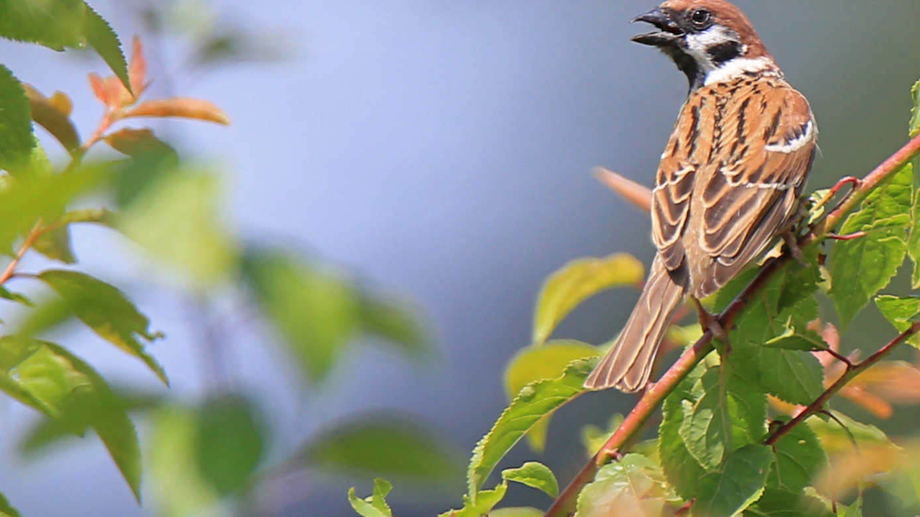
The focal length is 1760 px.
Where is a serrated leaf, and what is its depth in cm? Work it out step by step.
Location: (872, 247)
Endpoints: (840, 322), (908, 163)
Apparent size = sqrt((908 - 840)^2 + (322 - 163)^2) = 173 px
Physical size ≈ 5.2 cm
Depth = focal length * physical size / apparent size = 1760 * 5.2 / 173 = 52.9 cm
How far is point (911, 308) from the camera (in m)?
0.518
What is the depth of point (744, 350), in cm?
52.8
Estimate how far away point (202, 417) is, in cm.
36.3
